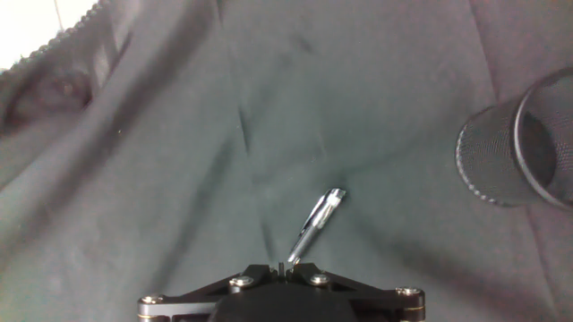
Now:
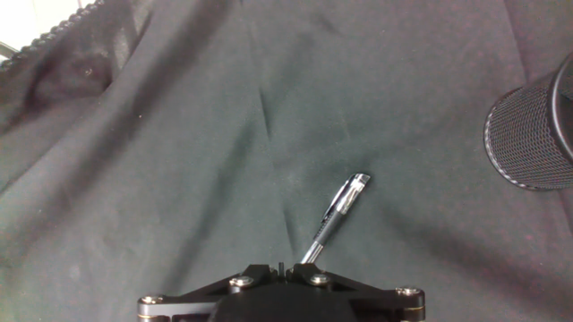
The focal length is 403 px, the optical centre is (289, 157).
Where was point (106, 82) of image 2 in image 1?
[86, 99]
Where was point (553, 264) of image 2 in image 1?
[520, 276]
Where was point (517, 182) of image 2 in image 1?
[487, 198]
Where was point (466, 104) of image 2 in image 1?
[438, 122]
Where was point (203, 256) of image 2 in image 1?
[182, 270]
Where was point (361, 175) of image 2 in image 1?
[337, 190]
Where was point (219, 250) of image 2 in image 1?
[198, 265]
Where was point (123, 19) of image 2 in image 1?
[104, 35]
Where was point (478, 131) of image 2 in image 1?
[450, 149]
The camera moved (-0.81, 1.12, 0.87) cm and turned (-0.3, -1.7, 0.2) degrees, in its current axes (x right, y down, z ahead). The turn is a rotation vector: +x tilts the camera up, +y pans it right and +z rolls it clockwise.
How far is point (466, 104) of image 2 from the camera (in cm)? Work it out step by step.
Match in image 1: (438, 122)
Lens distortion: small
Corrected for the turn = (438, 122) rotated by (0.3, 1.7, -0.2) degrees = (452, 119)
Shift in y = 119 - 104 = 15 px
Pixels from centre = 119 - 157 = -38 px
Depth = (focal length · move down - pixels from centre · move ahead) / shift = (403 · 1.12 - (-38) · 0.87) / 15 = (451.36 - (-33.06)) / 15 = 484.42 / 15 = 32.3 cm
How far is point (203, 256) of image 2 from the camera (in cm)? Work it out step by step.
Match in image 1: (182, 270)
Lens distortion: small
Corrected for the turn = (182, 270) rotated by (0.3, 1.7, -0.2) degrees = (195, 267)
Shift in y = 267 - 256 = 11 px
Pixels from centre = 267 - 157 = 110 px
Depth = (focal length · move down - pixels from centre · move ahead) / shift = (403 · 1.12 - 110 · 0.87) / 11 = (451.36 - 95.7) / 11 = 355.66 / 11 = 32.3 cm
